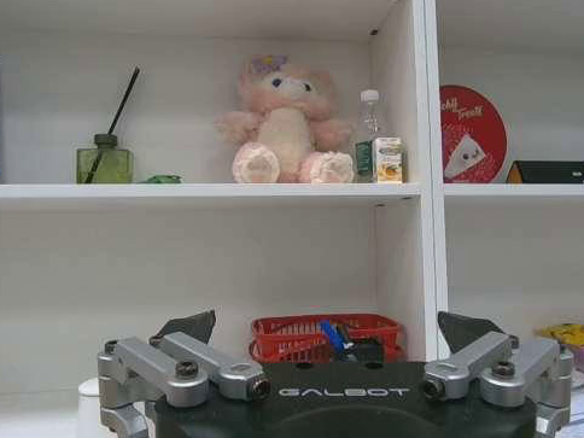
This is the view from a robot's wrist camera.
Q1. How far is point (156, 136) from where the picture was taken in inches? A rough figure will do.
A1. It's 35 in away.

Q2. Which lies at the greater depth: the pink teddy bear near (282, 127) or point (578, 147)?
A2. Probably point (578, 147).

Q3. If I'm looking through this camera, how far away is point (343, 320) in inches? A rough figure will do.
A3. About 35 in from the camera.

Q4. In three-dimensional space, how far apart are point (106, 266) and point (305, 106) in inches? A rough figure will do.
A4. Roughly 18 in in a straight line.

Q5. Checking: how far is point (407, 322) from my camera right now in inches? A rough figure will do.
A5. 30 in from the camera.

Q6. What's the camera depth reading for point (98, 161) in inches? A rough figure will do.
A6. That's 33 in.

